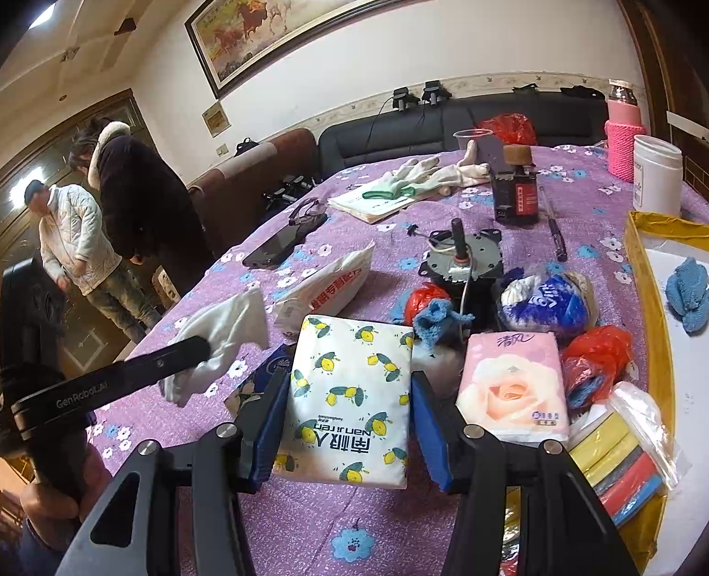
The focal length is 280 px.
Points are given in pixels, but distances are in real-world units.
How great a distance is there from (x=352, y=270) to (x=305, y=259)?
143mm

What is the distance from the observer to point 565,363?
11.9 centimetres

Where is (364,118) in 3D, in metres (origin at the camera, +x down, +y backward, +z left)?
(-1.050, -1.504, -0.067)

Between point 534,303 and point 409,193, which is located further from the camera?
point 409,193

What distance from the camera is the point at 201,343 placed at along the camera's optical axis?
165 mm

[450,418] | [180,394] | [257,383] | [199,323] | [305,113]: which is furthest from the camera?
[305,113]

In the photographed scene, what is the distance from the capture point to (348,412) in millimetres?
100

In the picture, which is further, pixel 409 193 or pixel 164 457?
pixel 409 193

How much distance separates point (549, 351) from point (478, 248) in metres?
0.095

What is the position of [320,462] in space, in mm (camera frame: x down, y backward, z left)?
(65, -89, 12)

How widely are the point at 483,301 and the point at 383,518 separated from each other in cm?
15.0

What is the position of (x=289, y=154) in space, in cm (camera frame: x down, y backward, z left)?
(-86.1, -162.6, 40.7)

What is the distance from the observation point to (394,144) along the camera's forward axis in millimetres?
1389

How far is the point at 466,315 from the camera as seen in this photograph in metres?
0.159

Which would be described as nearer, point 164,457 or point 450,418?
point 164,457

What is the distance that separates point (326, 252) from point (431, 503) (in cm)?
32.0

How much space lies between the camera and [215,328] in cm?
17.2

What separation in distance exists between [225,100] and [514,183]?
254.0cm

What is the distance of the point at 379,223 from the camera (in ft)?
1.316

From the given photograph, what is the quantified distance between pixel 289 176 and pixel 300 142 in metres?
0.293

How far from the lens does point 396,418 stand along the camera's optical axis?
9.9cm

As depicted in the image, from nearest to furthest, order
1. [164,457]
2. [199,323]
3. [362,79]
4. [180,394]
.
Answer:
[164,457] < [180,394] < [199,323] < [362,79]

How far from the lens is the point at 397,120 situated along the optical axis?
1.343 meters
